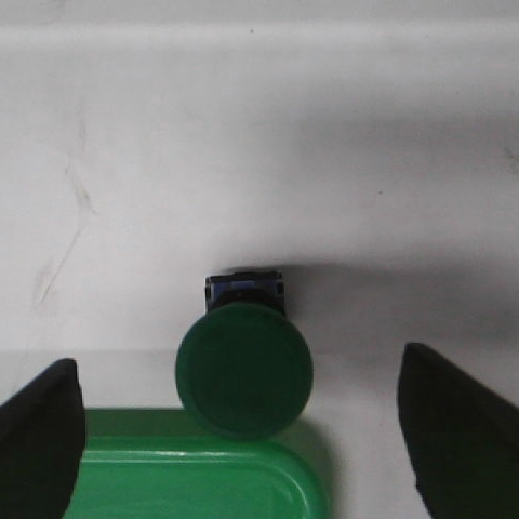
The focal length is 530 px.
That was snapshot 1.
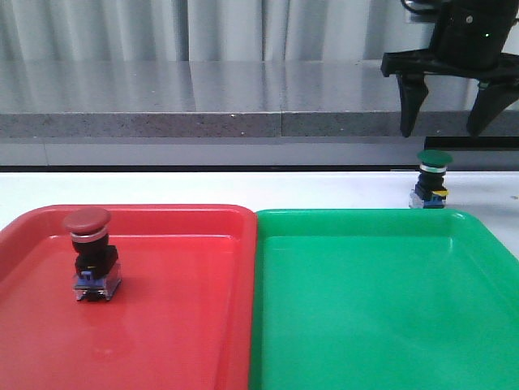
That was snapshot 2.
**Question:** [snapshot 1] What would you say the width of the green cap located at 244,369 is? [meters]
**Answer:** Approx. 0.038 m.

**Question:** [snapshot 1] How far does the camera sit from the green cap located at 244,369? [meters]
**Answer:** Approx. 0.148 m.

